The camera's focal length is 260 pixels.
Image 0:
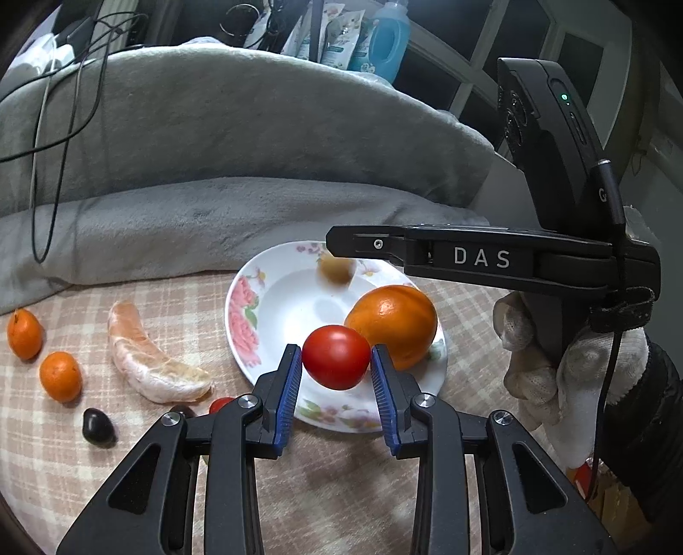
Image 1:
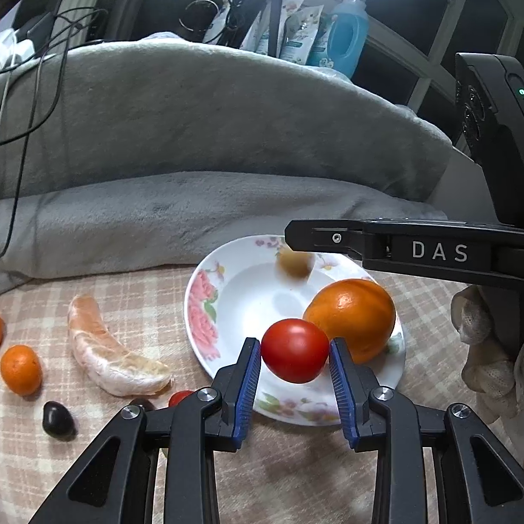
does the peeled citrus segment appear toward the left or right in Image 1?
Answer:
Left
